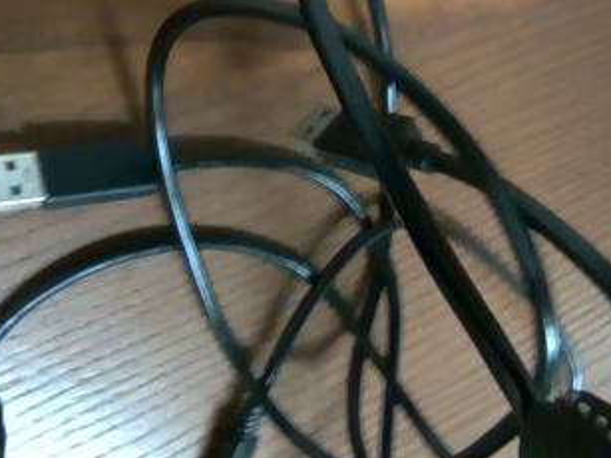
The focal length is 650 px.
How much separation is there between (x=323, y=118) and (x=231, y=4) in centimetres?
4.3

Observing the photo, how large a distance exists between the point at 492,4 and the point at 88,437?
18.7 cm

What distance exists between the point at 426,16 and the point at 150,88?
0.324 ft

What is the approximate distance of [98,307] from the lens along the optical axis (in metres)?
0.164

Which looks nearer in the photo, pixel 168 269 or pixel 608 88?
pixel 168 269

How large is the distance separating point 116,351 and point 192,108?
6.7 cm

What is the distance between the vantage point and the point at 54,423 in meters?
0.162

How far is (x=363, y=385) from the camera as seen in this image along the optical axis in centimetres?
21.4

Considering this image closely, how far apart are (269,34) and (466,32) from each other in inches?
3.00

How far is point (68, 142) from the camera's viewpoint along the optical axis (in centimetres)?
15.4

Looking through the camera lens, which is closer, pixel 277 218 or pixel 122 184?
pixel 122 184

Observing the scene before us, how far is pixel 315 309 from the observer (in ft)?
0.655

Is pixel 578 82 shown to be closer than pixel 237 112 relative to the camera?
No

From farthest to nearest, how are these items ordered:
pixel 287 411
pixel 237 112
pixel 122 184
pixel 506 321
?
1. pixel 506 321
2. pixel 287 411
3. pixel 237 112
4. pixel 122 184

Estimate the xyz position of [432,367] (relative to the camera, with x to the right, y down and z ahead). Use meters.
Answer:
(0.044, 0.048, 0.229)

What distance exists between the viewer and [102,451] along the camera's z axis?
0.557 feet

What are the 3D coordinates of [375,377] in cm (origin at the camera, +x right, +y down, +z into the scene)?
(2.2, 4.8, 21.6)

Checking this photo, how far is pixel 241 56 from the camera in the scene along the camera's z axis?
176 mm

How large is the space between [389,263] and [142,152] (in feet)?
0.288

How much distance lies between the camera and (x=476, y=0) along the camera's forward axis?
21.9 cm

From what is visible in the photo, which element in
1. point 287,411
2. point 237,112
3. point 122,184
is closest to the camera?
point 122,184

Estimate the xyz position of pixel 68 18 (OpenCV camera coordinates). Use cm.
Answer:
(-5.7, -5.1, 15.1)

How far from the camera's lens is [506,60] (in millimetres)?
230
